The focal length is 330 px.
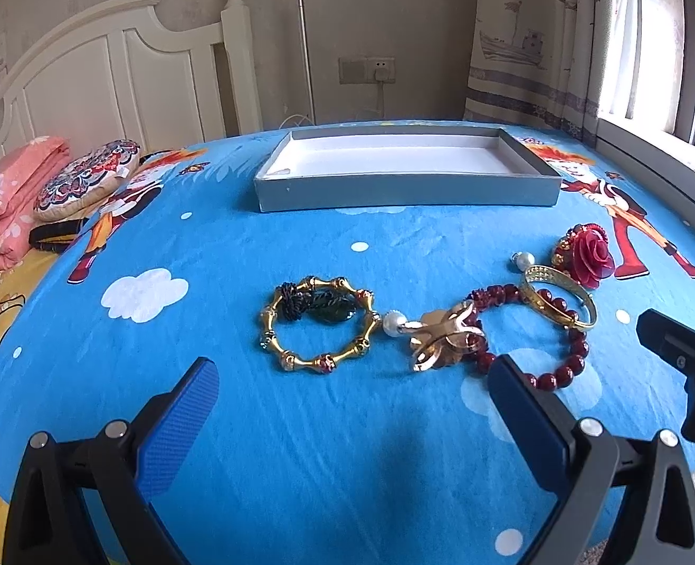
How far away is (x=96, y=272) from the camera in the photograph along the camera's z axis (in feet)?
0.81

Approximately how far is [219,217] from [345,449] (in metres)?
0.25

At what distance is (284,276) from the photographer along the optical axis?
0.734ft

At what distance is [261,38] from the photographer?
0.78 meters

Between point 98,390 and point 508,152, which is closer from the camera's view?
point 98,390

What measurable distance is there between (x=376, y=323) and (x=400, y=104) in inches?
38.71

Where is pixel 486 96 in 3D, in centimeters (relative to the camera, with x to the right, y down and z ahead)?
(34.4, -45.7, 65.6)

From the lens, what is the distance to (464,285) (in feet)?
0.67

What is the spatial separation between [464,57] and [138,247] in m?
1.07

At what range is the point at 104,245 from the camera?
0.933 feet

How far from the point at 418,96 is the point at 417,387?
40.65 inches

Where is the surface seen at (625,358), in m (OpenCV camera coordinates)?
(0.171, 0.049, 0.143)

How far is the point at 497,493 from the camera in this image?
107 mm

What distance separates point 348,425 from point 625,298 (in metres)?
0.22

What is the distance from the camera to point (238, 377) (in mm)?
164

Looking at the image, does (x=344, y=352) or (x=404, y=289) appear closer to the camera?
(x=344, y=352)

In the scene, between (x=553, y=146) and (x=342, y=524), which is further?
(x=553, y=146)

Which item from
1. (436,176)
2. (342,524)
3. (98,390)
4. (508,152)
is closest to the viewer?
(342,524)

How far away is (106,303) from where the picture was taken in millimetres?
213

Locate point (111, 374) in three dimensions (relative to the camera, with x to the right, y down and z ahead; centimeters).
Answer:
(-15.2, 6.0, 16.3)

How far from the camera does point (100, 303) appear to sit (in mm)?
214

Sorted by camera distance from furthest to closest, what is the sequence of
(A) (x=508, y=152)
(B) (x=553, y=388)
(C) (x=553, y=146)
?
1. (C) (x=553, y=146)
2. (A) (x=508, y=152)
3. (B) (x=553, y=388)

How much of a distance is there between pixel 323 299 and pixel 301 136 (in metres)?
0.30
